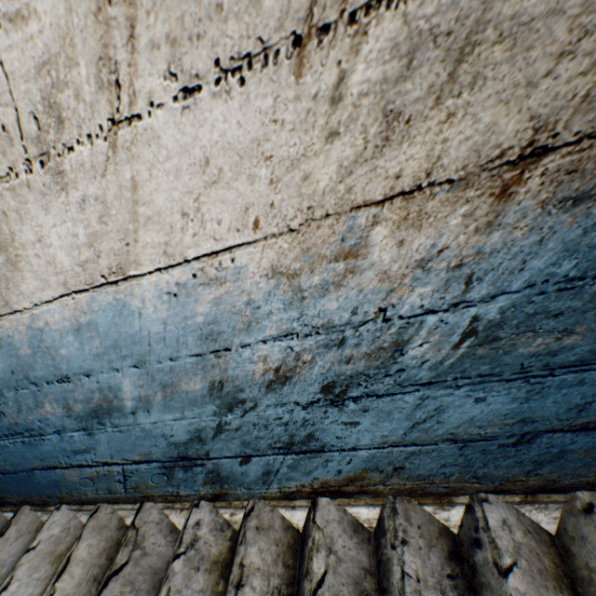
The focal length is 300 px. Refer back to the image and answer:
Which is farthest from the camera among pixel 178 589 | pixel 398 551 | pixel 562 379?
pixel 178 589

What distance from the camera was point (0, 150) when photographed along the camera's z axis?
58cm

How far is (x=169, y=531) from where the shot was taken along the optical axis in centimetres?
144

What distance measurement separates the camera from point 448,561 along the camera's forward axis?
1029 mm

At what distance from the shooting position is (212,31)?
44 centimetres

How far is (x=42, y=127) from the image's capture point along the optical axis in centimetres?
55

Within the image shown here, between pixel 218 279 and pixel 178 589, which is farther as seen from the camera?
pixel 178 589

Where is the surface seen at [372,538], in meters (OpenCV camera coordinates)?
(0.30, 0.95, 1.18)

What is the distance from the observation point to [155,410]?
40.7 inches

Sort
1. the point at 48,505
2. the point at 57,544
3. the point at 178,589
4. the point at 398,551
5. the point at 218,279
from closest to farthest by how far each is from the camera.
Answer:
the point at 218,279 → the point at 398,551 → the point at 178,589 → the point at 57,544 → the point at 48,505

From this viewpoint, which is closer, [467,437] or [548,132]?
[548,132]

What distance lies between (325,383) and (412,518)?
718 millimetres

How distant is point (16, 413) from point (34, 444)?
0.24 metres

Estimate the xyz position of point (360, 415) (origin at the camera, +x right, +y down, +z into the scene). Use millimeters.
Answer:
(193, 362, 915)

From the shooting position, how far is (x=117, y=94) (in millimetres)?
502

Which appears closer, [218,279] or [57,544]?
[218,279]

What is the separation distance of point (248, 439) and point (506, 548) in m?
0.90

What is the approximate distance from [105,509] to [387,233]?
199 centimetres

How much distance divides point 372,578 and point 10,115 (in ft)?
5.41

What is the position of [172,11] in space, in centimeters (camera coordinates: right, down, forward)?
(-18, -42, 43)

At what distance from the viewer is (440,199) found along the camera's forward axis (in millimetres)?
536

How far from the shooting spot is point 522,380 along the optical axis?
75 cm

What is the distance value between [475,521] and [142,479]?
1373 mm
